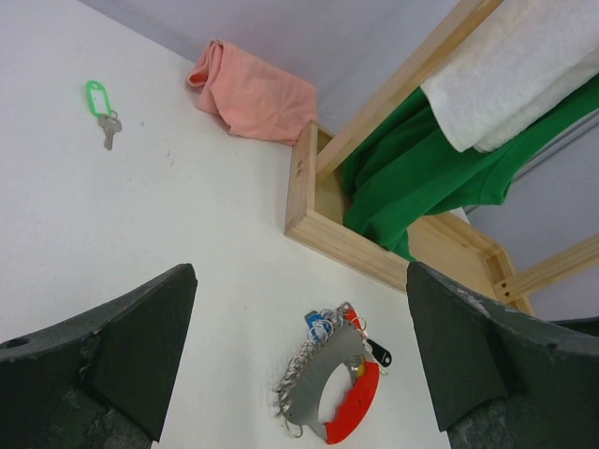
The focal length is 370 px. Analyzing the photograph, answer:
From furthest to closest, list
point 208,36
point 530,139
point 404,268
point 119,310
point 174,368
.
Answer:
point 208,36
point 404,268
point 530,139
point 174,368
point 119,310

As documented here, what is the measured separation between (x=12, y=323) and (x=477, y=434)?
31.0 cm

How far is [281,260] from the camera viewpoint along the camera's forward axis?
0.46 meters

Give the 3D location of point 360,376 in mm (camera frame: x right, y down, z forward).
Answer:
(64, 176, 420)

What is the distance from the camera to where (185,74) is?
1.868ft

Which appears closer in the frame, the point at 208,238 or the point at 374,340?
the point at 208,238

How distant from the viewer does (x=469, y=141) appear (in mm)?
383

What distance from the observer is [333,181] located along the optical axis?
63.8cm

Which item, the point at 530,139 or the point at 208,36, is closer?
the point at 530,139

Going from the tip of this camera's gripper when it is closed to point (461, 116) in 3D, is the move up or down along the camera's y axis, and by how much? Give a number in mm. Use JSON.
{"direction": "up", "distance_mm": 130}

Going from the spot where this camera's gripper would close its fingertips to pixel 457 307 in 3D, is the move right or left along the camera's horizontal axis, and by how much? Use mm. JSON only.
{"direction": "right", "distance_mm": 44}

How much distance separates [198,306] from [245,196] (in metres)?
0.18

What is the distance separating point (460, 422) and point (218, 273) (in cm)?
32.7

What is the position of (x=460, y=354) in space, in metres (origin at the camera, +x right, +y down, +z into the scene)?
(0.042, 0.035, 0.098)

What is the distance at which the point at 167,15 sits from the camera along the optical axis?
1.859 ft

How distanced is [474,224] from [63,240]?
0.97 metres

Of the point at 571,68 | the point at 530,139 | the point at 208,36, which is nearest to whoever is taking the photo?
the point at 571,68

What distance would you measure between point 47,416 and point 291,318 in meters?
0.37

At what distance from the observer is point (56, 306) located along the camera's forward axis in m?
0.28

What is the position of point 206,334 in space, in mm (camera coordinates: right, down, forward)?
(-94, 106, 348)

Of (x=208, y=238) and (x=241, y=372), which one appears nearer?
(x=241, y=372)

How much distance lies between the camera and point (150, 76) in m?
0.52

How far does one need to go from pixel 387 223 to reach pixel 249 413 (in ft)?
0.96

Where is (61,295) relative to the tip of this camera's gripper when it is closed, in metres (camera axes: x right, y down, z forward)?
(-0.195, 0.039, 0.143)

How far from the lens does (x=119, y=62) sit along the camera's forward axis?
494mm

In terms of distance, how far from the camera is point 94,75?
0.45 meters

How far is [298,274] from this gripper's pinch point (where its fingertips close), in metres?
0.32
